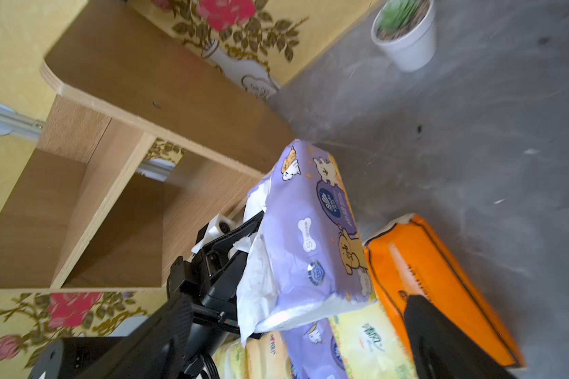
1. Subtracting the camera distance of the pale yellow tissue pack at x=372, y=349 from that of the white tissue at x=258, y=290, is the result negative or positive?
negative
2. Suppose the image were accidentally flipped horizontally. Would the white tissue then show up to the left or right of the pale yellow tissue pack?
right
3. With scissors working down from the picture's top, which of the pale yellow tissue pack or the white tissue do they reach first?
the white tissue
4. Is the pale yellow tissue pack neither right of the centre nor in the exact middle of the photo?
no
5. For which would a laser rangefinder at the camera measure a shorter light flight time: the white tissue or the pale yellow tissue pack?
the white tissue
